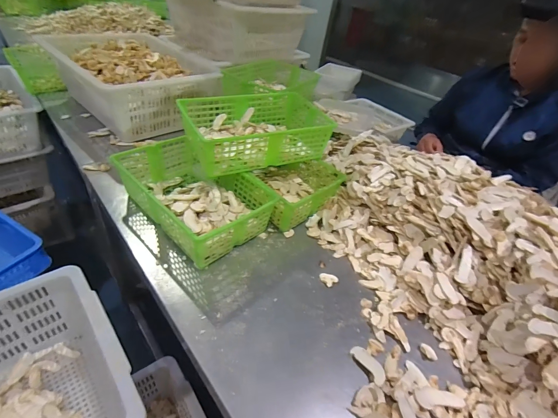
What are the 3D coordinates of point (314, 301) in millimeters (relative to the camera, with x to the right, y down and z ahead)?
(70, 181, 580)

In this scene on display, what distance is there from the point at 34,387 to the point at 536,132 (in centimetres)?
152.6

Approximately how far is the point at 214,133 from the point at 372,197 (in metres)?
0.411

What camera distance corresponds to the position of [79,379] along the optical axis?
660 mm

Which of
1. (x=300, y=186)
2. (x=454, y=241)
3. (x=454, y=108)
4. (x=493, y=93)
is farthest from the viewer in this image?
(x=454, y=108)

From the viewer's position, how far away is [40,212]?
125.0 centimetres

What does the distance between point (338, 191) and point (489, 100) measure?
0.724m

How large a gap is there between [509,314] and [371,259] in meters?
0.250

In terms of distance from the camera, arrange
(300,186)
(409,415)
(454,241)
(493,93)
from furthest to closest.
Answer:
(493,93) → (300,186) → (454,241) → (409,415)

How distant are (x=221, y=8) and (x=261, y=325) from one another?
96.9 cm

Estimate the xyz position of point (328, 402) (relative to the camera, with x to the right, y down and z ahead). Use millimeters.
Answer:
(75, 294, 449)

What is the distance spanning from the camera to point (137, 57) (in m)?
1.013

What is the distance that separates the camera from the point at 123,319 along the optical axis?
118.4 centimetres

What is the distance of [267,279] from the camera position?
602 millimetres

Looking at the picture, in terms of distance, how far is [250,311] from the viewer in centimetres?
54.6

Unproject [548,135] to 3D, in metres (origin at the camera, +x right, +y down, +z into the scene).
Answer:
(0.866, -0.236, 0.955)

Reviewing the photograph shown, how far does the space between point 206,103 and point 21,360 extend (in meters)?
0.719

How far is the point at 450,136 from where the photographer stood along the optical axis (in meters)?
1.177

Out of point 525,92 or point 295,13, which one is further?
point 295,13

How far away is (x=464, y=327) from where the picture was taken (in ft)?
1.804

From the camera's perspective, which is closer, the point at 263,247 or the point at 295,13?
the point at 263,247

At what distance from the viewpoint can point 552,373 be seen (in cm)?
42.3

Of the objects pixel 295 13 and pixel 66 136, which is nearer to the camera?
pixel 66 136
